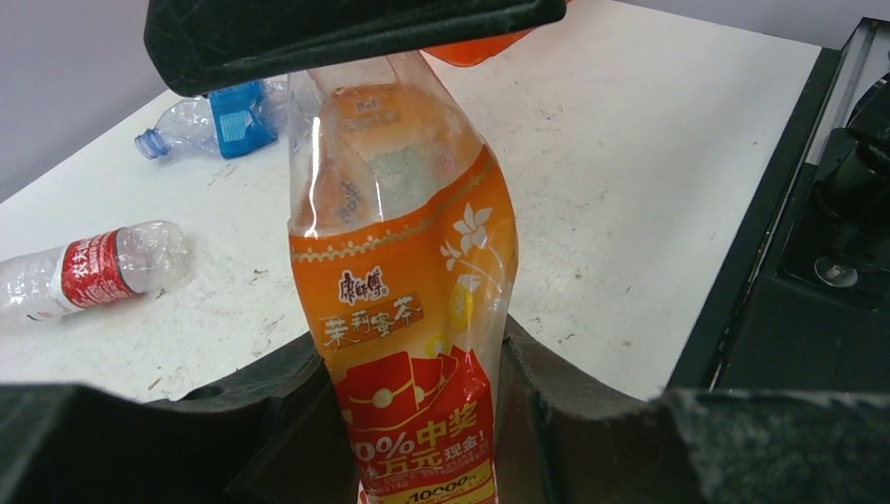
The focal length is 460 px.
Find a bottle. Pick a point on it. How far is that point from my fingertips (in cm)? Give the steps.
Where the fingertips would meet: at (426, 309), depth ~ 14.9 cm
Bottle: at (125, 263), depth ~ 40.0 cm
Forward = object depth - fingertip depth = 40.0 - 14.9 = 25.1 cm
Right of the fingertips ~ -27.7 cm
Down from the fingertips ~ -1.2 cm
Distance = sqrt(forward**2 + right**2 + down**2) = sqrt(25.1**2 + (-27.7)**2 + (-1.2)**2) = 37.4 cm
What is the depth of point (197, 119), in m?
0.52
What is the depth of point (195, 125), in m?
0.52
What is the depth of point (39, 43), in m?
0.50
